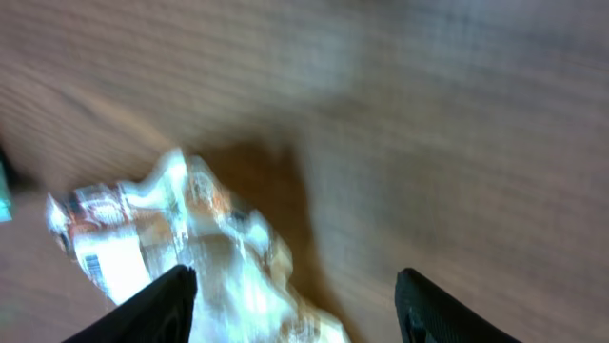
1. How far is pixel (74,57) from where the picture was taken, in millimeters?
The distance from the camera to pixel (74,57) is 152 mm.
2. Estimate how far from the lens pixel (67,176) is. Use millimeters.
The z-distance from the camera to pixel (67,176) is 184 mm.
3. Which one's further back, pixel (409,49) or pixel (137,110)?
Between pixel (409,49) and pixel (137,110), the more distant from the lens is pixel (137,110).
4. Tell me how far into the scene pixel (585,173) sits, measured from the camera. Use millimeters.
The camera depth at pixel (585,173) is 123 mm.
